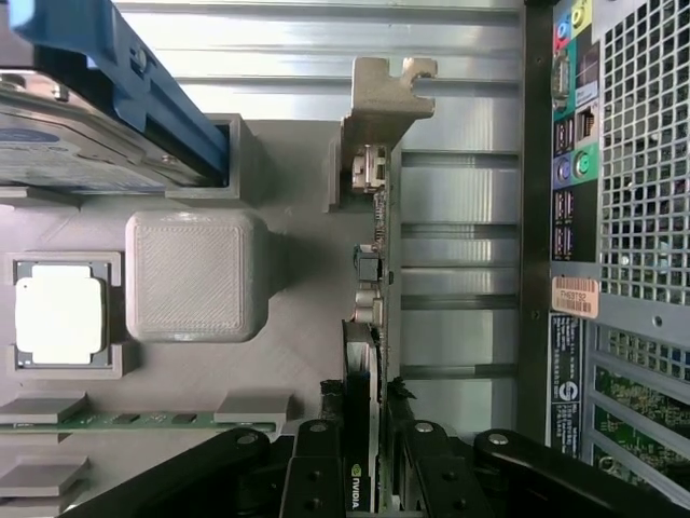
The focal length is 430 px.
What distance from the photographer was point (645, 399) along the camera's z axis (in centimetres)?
22.3

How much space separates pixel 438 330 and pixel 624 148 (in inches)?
4.90

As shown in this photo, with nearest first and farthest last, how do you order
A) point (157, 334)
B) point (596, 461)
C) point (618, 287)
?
point (157, 334) → point (618, 287) → point (596, 461)

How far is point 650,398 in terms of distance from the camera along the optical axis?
223mm

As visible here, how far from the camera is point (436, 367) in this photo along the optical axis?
0.239 metres

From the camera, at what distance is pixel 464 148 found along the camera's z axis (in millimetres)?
236

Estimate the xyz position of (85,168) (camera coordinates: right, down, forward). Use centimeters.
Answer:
(-9.6, -3.5, 15.6)

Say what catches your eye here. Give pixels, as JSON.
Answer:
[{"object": "gpu", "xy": [367, 285]}]

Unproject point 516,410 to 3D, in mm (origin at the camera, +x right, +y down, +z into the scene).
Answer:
(93, 79, 227)

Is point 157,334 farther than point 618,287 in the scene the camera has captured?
No

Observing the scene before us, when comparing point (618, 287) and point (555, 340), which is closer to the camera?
point (618, 287)

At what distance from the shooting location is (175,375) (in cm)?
22.8

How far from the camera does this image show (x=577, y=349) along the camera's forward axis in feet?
0.732

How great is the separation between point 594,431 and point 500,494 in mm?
158

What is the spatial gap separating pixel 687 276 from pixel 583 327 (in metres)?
0.091

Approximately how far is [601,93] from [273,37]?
166 millimetres

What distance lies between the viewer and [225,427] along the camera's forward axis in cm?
20.7

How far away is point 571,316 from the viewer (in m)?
0.213
